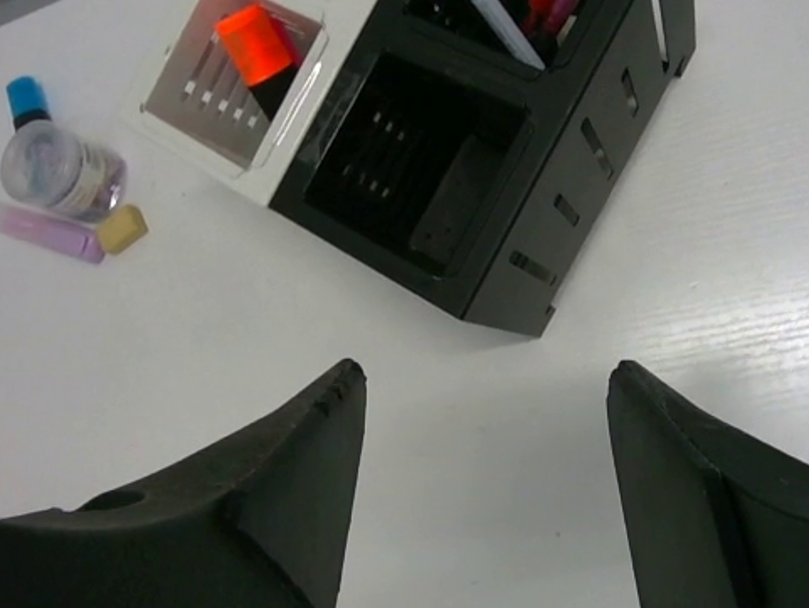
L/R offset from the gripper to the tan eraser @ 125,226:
25.8cm to the left.
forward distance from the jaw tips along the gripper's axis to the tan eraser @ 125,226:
25.6cm.
